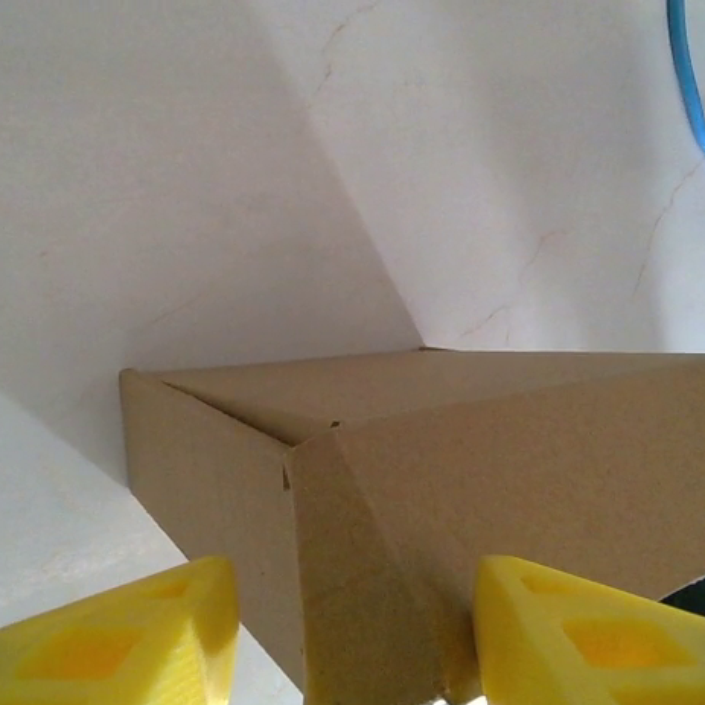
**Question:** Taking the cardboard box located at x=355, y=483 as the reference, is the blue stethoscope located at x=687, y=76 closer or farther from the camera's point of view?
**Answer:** farther

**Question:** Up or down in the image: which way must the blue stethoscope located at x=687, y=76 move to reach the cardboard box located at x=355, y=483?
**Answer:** down

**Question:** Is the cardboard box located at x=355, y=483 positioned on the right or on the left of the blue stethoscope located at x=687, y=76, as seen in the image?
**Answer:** left

